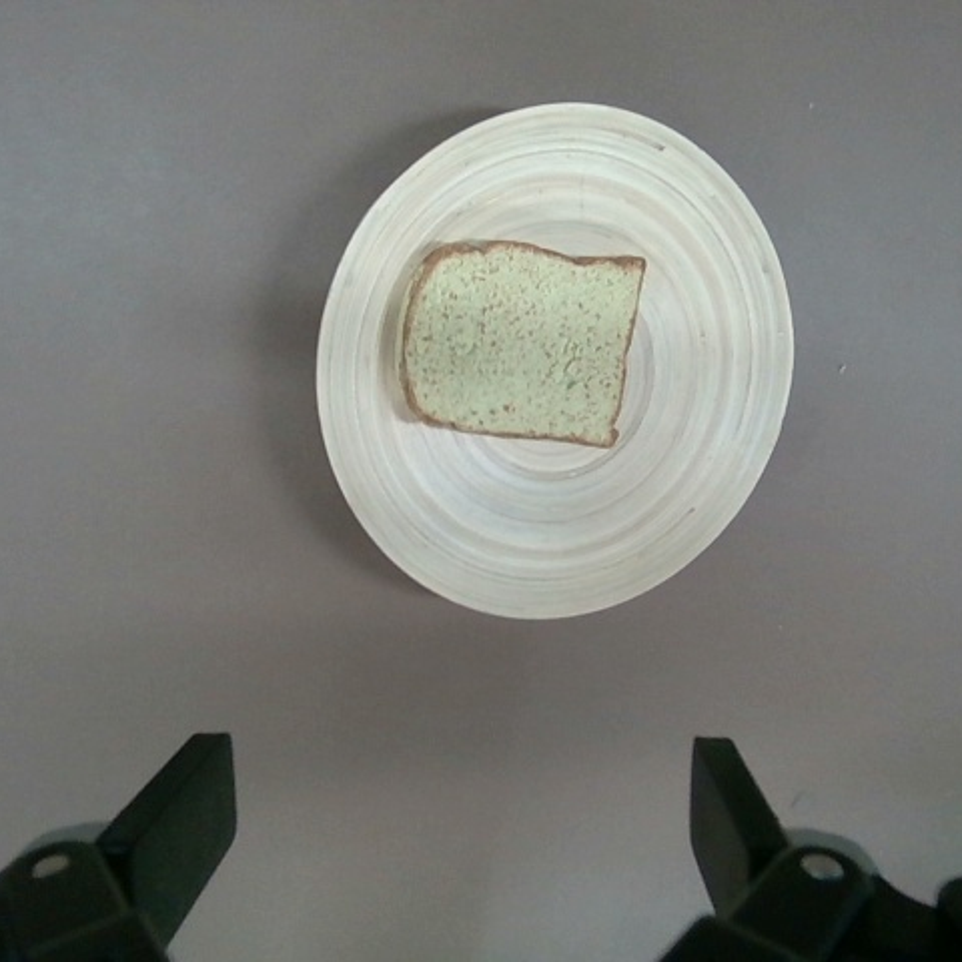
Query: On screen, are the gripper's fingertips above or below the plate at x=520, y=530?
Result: In the image, the gripper's fingertips are below the plate at x=520, y=530.
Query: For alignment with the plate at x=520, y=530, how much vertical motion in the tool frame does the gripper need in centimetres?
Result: It's 0.7 cm up.
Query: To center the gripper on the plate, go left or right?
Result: It's right for the plate.
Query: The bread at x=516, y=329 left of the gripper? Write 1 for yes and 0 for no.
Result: 0
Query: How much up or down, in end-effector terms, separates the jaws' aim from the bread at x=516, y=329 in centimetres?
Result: Approximately 12.8 cm up.
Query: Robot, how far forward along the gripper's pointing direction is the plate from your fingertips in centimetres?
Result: 33.3 cm in the pointing direction.
